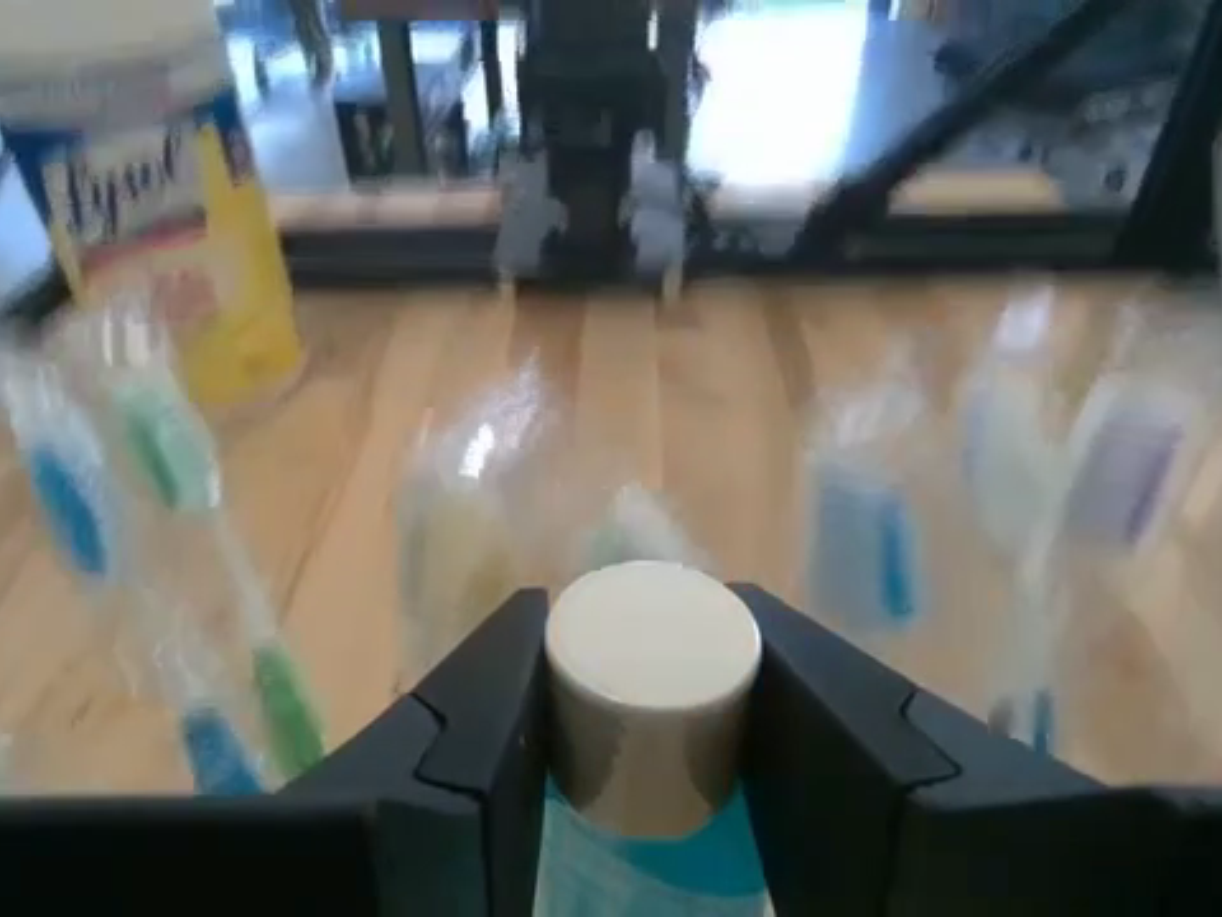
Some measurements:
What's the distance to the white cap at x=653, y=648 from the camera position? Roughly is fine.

Roughly 9 centimetres from the viewpoint.

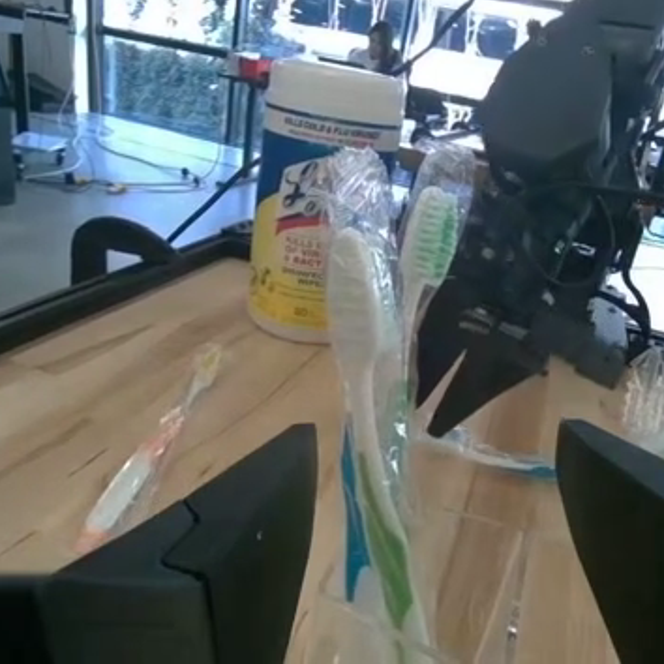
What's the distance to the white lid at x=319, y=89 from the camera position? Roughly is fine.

Roughly 43 centimetres from the viewpoint.

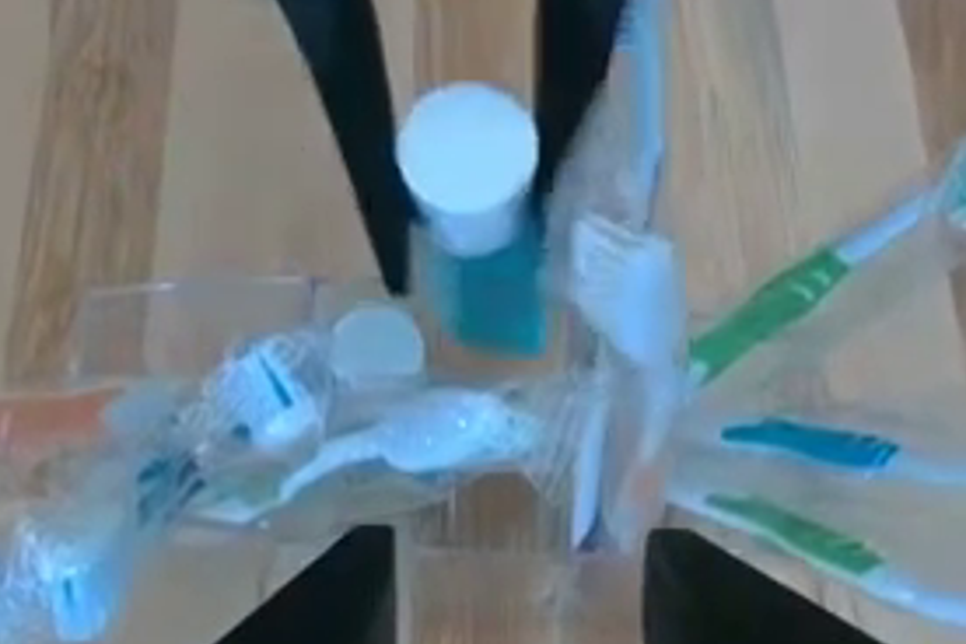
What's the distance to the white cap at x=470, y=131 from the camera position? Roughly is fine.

Roughly 18 centimetres from the viewpoint.

